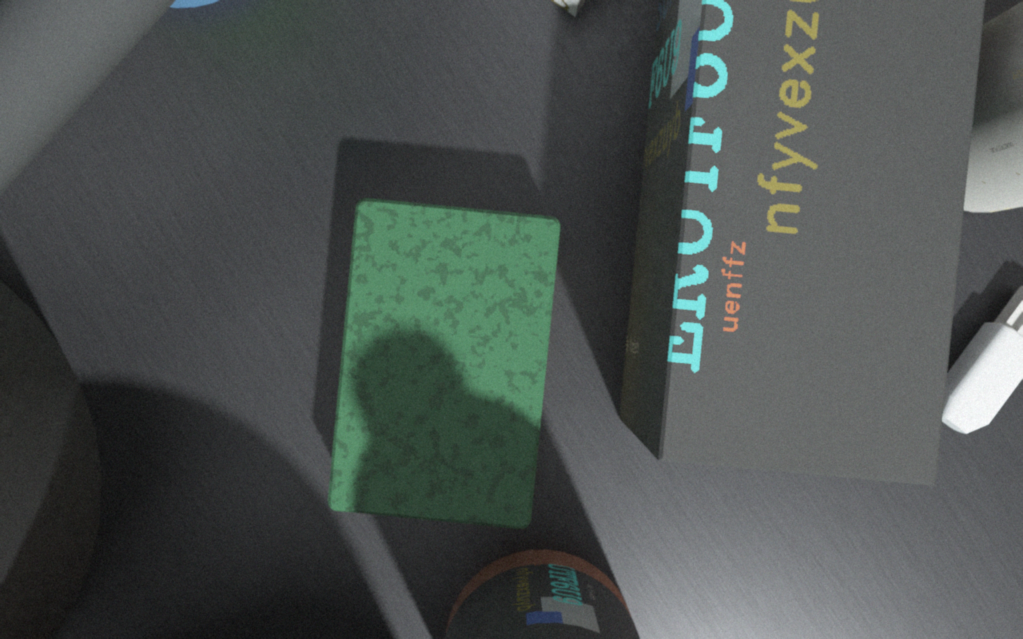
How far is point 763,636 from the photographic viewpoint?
27.0 cm

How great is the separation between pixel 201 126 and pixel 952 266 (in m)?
0.21

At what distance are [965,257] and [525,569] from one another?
16.7 centimetres

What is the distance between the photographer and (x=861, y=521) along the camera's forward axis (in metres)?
0.27

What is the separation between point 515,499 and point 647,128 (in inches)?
4.69

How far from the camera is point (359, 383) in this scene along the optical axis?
243mm

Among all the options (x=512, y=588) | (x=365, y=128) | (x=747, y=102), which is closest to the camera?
(x=747, y=102)

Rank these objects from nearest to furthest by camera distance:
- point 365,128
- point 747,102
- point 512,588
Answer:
point 747,102
point 512,588
point 365,128

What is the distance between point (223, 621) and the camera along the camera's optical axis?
27.0 cm

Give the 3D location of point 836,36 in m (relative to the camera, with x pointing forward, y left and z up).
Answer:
(0.195, -0.073, 0.064)

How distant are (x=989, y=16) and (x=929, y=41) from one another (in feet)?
0.31

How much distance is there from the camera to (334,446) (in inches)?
9.60

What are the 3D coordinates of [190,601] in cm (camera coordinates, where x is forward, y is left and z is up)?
(27.0, 10.1, -8.9)

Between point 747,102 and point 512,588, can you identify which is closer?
point 747,102

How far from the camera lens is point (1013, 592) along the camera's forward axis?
270 millimetres

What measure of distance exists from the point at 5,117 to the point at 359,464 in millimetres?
125

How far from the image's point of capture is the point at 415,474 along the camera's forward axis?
24.3 cm

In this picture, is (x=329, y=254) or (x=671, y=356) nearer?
(x=671, y=356)

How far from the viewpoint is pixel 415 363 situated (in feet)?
0.80

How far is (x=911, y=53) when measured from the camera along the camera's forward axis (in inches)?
7.67

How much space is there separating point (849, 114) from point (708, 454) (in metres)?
0.08

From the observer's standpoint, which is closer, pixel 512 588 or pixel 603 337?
pixel 512 588

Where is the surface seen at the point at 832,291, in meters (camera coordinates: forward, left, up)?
(0.196, -0.073, 0.006)
